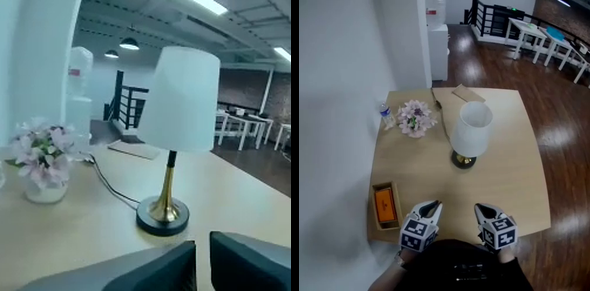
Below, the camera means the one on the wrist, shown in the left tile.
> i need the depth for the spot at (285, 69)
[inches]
160.1
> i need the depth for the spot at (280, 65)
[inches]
166.4
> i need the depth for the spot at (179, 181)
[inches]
23.8
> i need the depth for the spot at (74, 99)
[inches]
63.4
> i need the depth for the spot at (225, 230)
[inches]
14.9
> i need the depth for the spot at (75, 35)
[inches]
202.8
